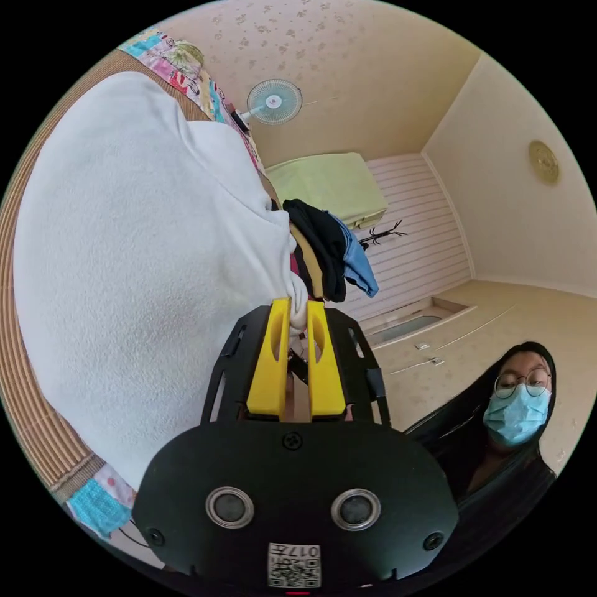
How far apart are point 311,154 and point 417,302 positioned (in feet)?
7.798

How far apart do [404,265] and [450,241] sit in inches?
34.42

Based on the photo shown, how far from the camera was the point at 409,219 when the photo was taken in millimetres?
1970

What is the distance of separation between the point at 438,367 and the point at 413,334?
59.9 cm

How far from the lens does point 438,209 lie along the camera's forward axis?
1844 mm

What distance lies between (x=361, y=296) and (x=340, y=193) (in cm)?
134.7

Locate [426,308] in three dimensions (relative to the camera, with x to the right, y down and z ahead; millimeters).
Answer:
(1788, 59, 2135)

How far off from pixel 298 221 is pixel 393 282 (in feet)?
6.883

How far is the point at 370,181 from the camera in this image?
169.6 cm

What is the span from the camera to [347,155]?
1.642 m

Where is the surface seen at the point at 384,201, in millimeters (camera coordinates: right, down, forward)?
(969, -1210, 1729)

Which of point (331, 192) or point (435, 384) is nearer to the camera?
point (435, 384)

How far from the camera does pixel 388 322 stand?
7.656 ft

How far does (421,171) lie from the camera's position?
5.763 ft

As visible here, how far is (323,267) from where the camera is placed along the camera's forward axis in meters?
0.545

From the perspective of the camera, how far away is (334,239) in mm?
505

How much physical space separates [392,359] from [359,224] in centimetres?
156.9

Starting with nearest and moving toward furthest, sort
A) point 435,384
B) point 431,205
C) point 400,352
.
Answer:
point 435,384 < point 400,352 < point 431,205

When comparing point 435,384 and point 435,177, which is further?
point 435,177

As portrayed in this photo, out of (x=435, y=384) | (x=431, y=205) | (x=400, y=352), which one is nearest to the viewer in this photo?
(x=435, y=384)

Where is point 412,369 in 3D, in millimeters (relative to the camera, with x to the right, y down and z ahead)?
(772, 448, 1031)

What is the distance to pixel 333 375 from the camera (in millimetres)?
74
